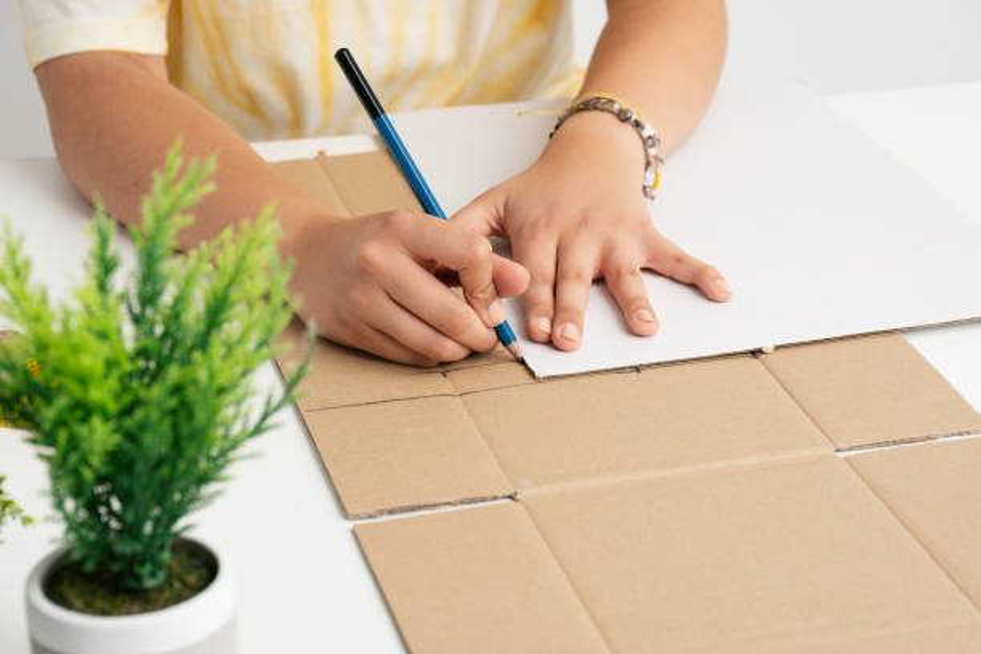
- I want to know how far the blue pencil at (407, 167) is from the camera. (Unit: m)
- about 0.946 metres
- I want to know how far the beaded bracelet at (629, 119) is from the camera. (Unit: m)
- about 0.993 metres
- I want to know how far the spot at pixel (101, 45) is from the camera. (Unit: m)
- about 0.968 metres
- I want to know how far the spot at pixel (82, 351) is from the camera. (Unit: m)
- about 0.581 metres
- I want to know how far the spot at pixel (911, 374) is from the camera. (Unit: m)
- about 0.844 metres
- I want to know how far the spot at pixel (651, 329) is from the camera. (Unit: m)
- about 0.852 metres
